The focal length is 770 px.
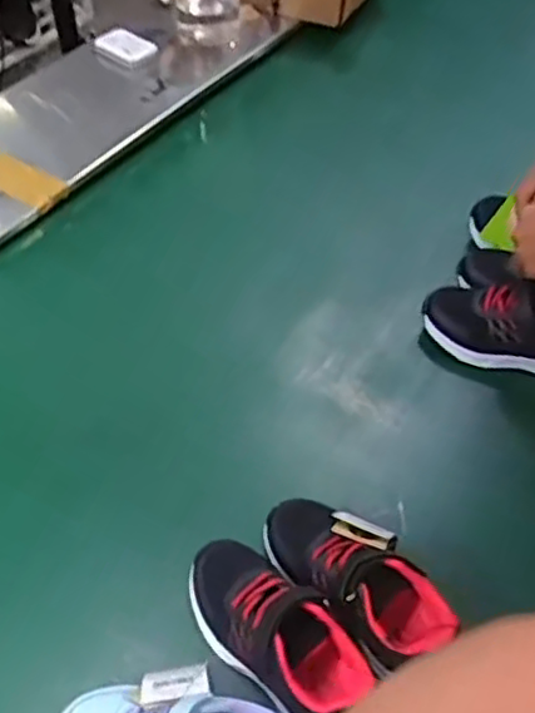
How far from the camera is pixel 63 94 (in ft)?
3.795

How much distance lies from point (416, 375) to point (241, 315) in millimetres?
361

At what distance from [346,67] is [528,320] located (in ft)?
2.614

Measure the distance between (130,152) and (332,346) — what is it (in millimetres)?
453

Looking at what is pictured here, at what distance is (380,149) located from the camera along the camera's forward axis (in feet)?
5.174

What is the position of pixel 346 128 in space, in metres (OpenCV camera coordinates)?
(0.146, -0.423, 1.490)

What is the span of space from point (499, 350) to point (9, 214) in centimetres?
63.3

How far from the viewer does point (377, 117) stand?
1541 millimetres

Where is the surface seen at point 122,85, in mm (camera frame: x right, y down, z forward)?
(-223, -410, 1201)

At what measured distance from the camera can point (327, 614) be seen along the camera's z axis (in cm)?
57.7

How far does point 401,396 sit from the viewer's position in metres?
0.836

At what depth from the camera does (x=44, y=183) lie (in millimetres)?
1034

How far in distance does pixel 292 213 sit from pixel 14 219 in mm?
492

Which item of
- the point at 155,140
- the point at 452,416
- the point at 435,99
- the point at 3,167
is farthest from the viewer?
the point at 435,99

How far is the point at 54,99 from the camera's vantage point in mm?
1169

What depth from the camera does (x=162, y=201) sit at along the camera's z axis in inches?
44.35

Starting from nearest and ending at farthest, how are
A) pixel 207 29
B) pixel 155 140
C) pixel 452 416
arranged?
pixel 452 416 → pixel 155 140 → pixel 207 29

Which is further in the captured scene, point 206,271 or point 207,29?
point 207,29

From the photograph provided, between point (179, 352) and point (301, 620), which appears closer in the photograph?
point (301, 620)

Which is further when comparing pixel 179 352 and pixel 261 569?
pixel 179 352

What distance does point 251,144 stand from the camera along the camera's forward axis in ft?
4.173

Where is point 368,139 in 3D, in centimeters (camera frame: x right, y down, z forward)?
(19.4, -41.6, 154.2)

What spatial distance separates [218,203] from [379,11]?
0.621 m
